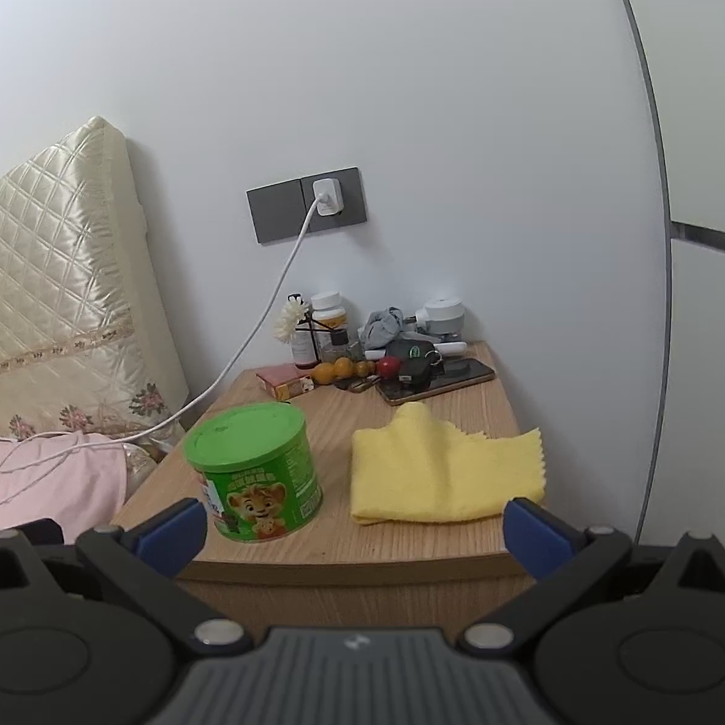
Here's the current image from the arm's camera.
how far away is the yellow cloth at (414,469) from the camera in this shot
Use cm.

Around 36.1 centimeters.

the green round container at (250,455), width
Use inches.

Around 3.4 inches.

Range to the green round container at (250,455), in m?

Around 0.320 meters.

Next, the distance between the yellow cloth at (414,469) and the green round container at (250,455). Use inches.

Around 5.1 inches.

